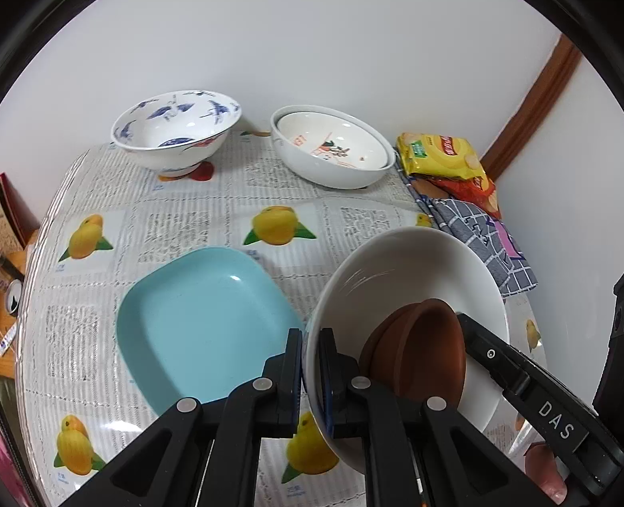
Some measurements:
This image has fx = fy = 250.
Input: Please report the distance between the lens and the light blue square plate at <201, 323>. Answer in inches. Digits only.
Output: 7.6
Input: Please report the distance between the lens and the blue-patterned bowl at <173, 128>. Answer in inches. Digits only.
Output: 12.2
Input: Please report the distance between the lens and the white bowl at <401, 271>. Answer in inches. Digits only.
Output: 5.2
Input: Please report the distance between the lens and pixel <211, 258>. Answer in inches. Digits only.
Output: 8.1
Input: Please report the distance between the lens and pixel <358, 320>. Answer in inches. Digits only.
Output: 4.9
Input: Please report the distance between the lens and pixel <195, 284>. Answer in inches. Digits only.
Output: 8.0
